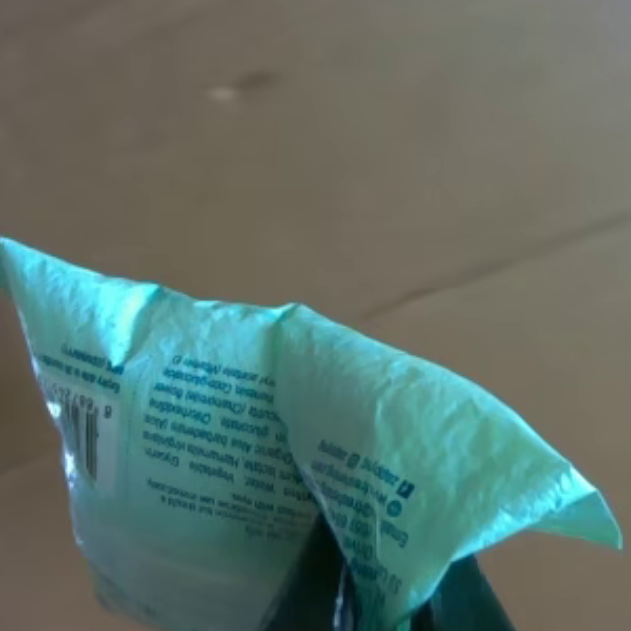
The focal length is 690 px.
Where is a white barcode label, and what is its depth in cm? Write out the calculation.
Pixel: (85, 411)
Opposite edges: (75, 386), (113, 478)
Size in the image = √((113 − 75)² + (478 − 386)²) = 100 px
True size ≈ 1.5 cm
Depth = focal length × true size ÷ size in the image = 690 × 1.5 ÷ 100 = 10.3 cm
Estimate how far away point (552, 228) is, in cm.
26.3
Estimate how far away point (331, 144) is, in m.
0.250
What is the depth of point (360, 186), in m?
0.255
